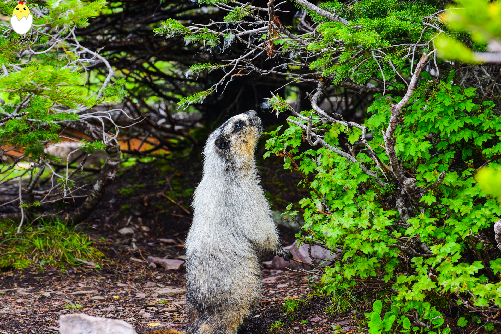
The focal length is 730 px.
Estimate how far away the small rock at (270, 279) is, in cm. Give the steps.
Edge pixels: (262, 278), (282, 275)
Actual span ≈ 28.6 cm
Span in the image = √((282 - 262)² + (278 - 275)²) = 20 px
Distance from the camera = focal length × actual span / span in the image = 730 × 28.6 / 20 = 1043.9 cm
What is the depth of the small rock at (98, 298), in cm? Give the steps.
Edge pixels: (89, 297), (105, 298)
Actual span ≈ 20.5 cm
Span in the image = √((105 - 89)² + (298 - 297)²) = 16 px
Distance from the camera = focal length × actual span / span in the image = 730 × 20.5 / 16 = 935.3 cm
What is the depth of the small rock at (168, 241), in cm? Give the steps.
Edge pixels: (156, 239), (177, 243)
Actual span ≈ 37.8 cm
Span in the image = √((177 - 156)² + (243 - 239)²) = 21 px
Distance from the camera = focal length × actual span / span in the image = 730 × 37.8 / 21 = 1314.0 cm
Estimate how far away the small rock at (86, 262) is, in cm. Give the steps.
Edge pixels: (76, 260), (95, 265)
Actual span ≈ 29.6 cm
Span in the image = √((95 - 76)² + (265 - 260)²) = 20 px
Distance from the camera = focal length × actual span / span in the image = 730 × 29.6 / 20 = 1080.4 cm
